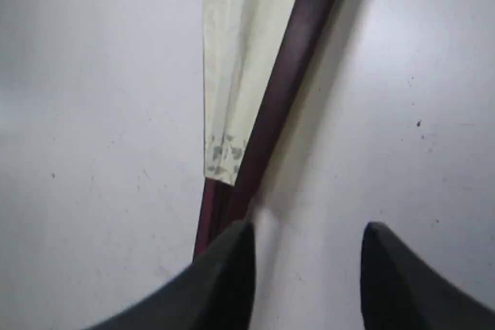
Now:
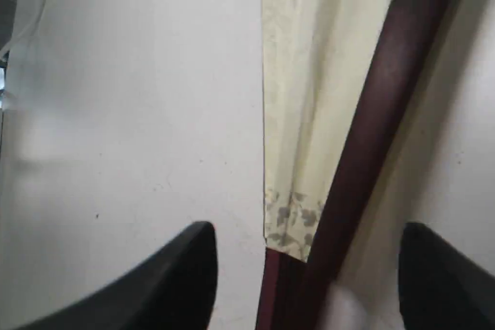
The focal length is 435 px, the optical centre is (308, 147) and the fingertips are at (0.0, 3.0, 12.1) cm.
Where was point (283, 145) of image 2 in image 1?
[218, 101]
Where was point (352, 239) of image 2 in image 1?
[267, 167]
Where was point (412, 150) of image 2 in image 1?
[312, 102]
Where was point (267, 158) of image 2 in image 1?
[206, 111]
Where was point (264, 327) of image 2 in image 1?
[203, 233]
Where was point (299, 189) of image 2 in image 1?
[229, 132]
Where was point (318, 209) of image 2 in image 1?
[243, 147]
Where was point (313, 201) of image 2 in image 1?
[240, 141]
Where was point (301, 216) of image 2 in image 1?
[230, 152]
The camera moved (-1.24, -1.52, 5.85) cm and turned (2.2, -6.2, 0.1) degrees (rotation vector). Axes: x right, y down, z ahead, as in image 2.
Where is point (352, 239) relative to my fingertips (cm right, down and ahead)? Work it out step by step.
Same point in image 1: (267, 167)
Lens distortion: small
Corrected for the turn = (267, 167) rotated by (-2.2, 6.2, -0.1) degrees = (314, 184)
Disparity in y = 184 - 239 = -55 px
Pixels from centre = 184 - 147 = 37 px
Depth = (focal length * move down - pixels from centre * move ahead) / disparity = (435 * (-1.52) - 37 * 5.85) / (-55) = (-661.2 - 216.45) / (-55) = -877.65 / (-55) = 16.0 cm
Right of the camera = (x - centre x) * depth / focal length = (352 - 308) * 16.0 / 435 = 1.6 cm
Down from the camera = (y - centre y) * depth / focal length = (239 - 147) * 16.0 / 435 = 3.4 cm
From the fingertips = (right, down, depth) - fingertips = (1.6, 3.4, 16.0) - (0.0, 3.0, 12.1) = (1.6, 0.4, 3.9) cm
Between the fingers? no
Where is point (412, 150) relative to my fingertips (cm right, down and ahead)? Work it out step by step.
Same point in image 1: (312, 102)
Lens distortion: small
Corrected for the turn = (312, 102) rotated by (-2.2, 6.2, -0.1) degrees = (359, 119)
Disparity in x = 359 - 412 = -53 px
Pixels from centre = 359 - 308 = 51 px
Depth = (focal length * move right - pixels from centre * move ahead) / disparity = (435 * (-1.24) - 51 * 5.85) / (-53) = (-539.4 - 298.35) / (-53) = -837.75 / (-53) = 15.8 cm
Right of the camera = (x - centre x) * depth / focal length = (412 - 308) * 15.8 / 435 = 3.8 cm
Down from the camera = (y - centre y) * depth / focal length = (150 - 147) * 15.8 / 435 = 0.1 cm
From the fingertips = (right, down, depth) - fingertips = (3.8, 0.1, 15.8) - (0.0, 3.0, 12.1) = (3.8, -2.9, 3.7) cm
Between the fingers? no
